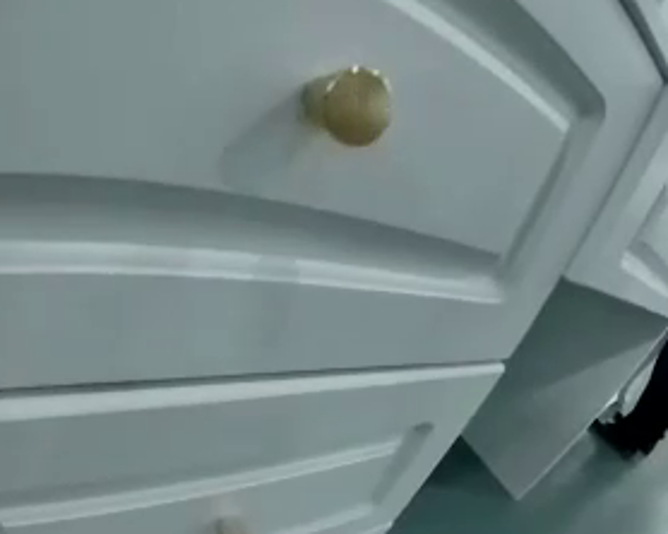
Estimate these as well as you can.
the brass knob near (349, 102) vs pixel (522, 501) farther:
pixel (522, 501)
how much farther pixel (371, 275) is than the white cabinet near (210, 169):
4.4 cm
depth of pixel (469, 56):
12.0 cm
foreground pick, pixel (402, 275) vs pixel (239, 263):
pixel (239, 263)
